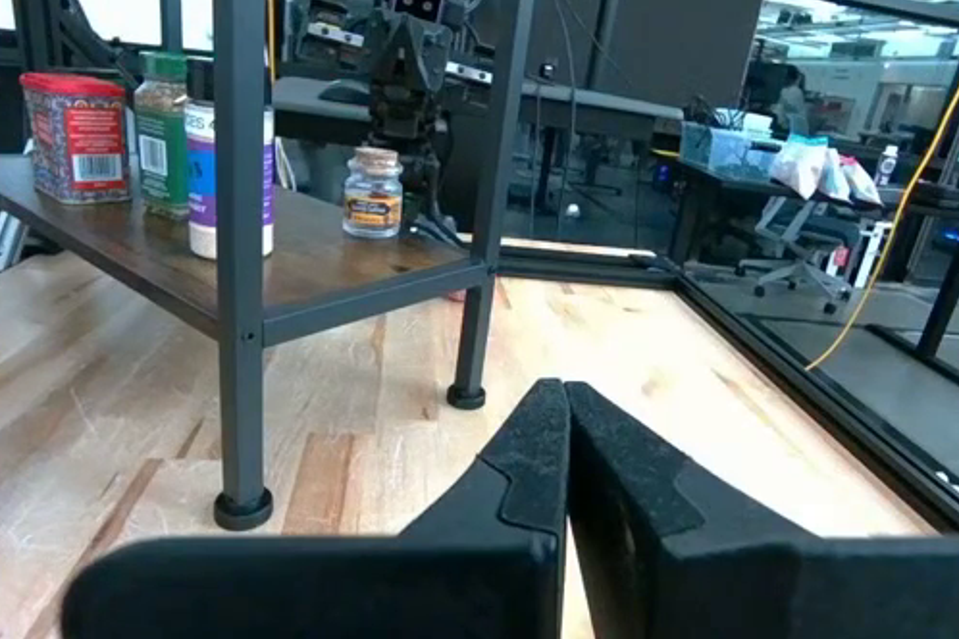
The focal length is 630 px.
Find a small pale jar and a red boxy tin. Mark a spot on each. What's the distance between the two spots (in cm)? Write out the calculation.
Small pale jar: at (374, 195), depth ≈ 45.3 cm
Red boxy tin: at (74, 135), depth ≈ 43.1 cm
Gap in the image plane ≈ 20.9 cm
Depth gap = 45.3 - 43.1 = 2.2 cm
Total distance = √(gap in the image plane² + depth gap²) = √(20.9² + 2.2²) = 21.0 cm
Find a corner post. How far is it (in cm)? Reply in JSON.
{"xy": [239, 239], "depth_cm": 28.5}
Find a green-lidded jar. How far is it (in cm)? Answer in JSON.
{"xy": [160, 133], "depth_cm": 41.7}
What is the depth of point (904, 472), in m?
0.435
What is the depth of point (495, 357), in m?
0.559
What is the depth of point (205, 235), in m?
0.369
